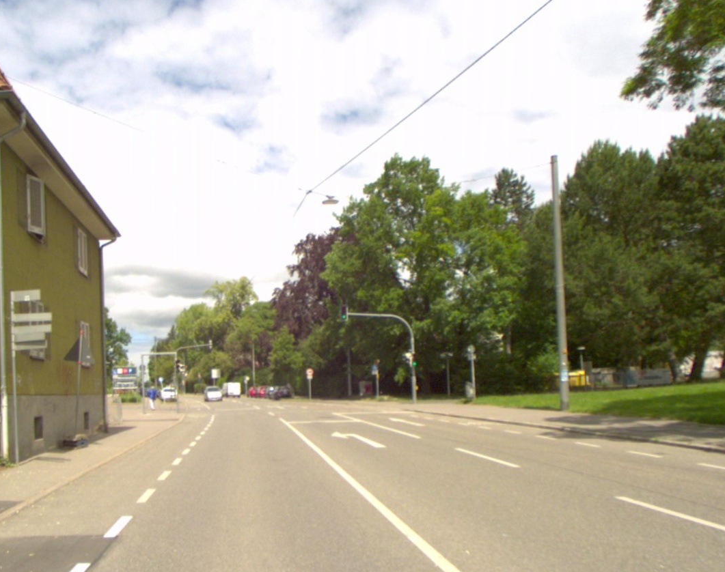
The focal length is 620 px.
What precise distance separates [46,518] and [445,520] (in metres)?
5.02

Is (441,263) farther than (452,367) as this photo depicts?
No

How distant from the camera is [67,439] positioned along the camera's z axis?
13951mm

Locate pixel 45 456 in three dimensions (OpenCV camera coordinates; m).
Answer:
(-7.29, 3.82, 12.82)

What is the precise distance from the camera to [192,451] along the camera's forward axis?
48.2ft

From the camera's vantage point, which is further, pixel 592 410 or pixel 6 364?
pixel 592 410

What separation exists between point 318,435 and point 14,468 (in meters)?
9.33

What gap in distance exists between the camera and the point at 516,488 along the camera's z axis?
9454 mm

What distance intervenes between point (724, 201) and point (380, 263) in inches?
839

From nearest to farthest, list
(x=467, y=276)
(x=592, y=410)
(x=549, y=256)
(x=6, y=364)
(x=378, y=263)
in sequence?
(x=6, y=364), (x=592, y=410), (x=549, y=256), (x=467, y=276), (x=378, y=263)

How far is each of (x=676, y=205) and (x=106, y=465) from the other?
37.2 m

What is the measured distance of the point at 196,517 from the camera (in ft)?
23.8

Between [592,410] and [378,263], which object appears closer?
[592,410]

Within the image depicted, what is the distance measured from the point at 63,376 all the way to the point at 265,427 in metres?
9.13

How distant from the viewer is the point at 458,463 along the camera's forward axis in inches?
478

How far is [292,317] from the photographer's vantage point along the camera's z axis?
71.6m

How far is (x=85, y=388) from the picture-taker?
1676 centimetres

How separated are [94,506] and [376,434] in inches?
456

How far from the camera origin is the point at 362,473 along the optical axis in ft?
35.9

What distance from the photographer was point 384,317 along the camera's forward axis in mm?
49641

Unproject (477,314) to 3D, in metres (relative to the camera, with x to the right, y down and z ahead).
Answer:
(7.53, 2.21, 46.07)

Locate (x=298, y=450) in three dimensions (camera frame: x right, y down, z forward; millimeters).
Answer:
(-1577, 3913, 14451)

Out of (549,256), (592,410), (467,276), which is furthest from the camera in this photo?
(467,276)
